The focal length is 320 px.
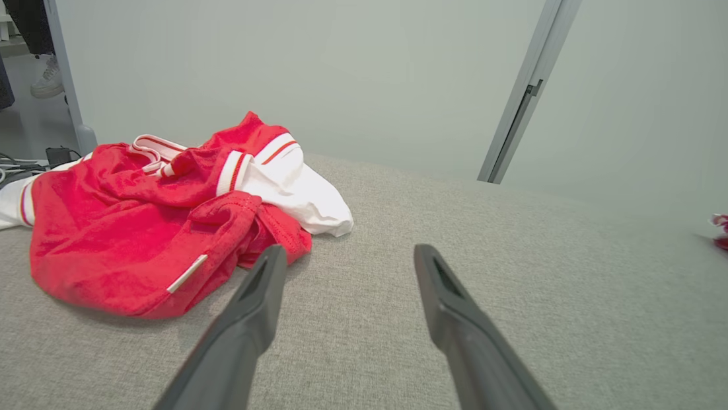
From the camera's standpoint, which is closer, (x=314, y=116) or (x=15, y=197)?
(x=15, y=197)

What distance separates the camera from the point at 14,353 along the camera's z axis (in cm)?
16.5

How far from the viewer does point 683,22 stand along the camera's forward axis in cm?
65.4

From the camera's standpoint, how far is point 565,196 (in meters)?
0.842

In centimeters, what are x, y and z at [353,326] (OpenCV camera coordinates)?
(-0.7, 8.3, 21.4)

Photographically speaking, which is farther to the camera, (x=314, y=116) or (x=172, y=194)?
(x=314, y=116)

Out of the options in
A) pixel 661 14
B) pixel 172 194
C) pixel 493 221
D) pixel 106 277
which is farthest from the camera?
pixel 661 14

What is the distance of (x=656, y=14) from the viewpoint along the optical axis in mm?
653

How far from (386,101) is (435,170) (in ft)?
0.681

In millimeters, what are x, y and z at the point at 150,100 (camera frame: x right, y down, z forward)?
(-489, -241, 743)

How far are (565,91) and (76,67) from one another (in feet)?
3.565

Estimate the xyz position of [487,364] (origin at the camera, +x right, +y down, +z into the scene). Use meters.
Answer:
(0.025, 0.032, 0.063)

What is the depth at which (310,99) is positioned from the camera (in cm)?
74.1

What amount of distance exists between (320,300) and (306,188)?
0.104 meters

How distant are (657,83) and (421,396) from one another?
89.0 cm

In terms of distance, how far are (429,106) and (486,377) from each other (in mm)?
738

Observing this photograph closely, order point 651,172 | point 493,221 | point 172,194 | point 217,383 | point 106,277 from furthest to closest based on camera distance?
point 651,172, point 493,221, point 172,194, point 106,277, point 217,383

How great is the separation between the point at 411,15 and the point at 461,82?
0.169 m

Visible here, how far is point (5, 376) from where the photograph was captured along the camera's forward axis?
6.10 inches

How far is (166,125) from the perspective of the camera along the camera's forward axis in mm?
770

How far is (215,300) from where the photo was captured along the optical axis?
214mm

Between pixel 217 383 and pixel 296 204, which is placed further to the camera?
pixel 296 204

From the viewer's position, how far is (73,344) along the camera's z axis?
175 millimetres
